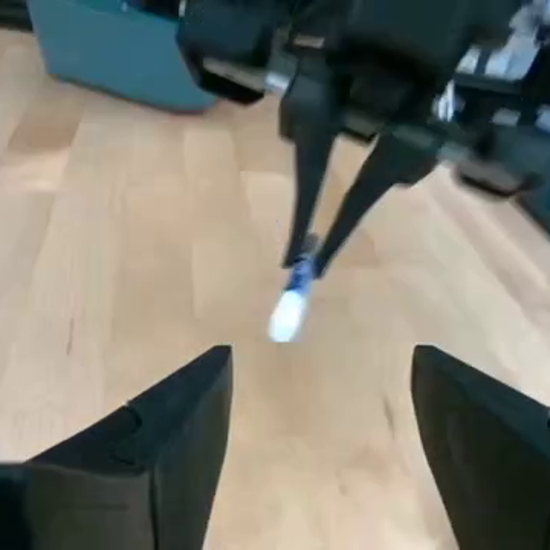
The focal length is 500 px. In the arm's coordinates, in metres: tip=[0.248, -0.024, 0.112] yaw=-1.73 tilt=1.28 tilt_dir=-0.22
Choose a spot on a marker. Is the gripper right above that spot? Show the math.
Marker: at (292, 295)
Where the gripper would land: below the image
Gap right in the image ≈ 0.007 m
Gap up in the image ≈ 0.096 m
Image right, in the arm's axes = (cos(yaw), sin(yaw)) = (cos(-1.73), sin(-1.73)) = (-0.159, -0.987)
Image up, in the arm's axes = (-sin(yaw), cos(yaw)) = (0.987, -0.159)
Move = gap right * image right + gap up * image up = 0.007 * (-0.159, -0.987) + 0.096 * (0.987, -0.159) = (0.094, -0.022) m
Goal = tip + move = (0.248, -0.024) + (0.094, -0.022) = (0.342, -0.046) m
Distance to move = sqrt(0.094^2 + (-0.022)^2) = 0.097 m
Lined up (within 0.02 m)? 0.097 >= 0.02, so no
